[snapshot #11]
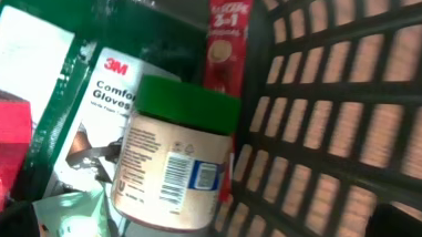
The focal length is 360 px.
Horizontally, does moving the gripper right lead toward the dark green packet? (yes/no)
no
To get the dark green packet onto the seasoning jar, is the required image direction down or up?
down
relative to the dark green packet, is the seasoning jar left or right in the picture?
right
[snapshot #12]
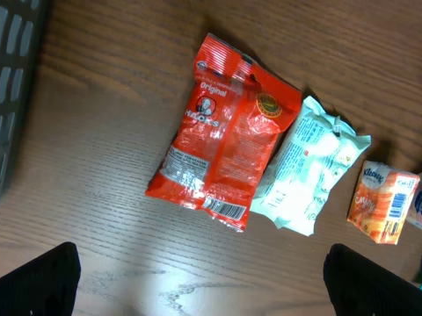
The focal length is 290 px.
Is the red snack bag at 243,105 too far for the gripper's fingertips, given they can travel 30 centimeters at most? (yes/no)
no
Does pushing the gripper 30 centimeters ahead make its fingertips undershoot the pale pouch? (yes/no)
no
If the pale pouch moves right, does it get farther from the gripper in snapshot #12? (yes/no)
yes
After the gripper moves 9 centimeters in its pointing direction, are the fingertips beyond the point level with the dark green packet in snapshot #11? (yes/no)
no
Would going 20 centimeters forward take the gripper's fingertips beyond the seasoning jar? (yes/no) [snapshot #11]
yes
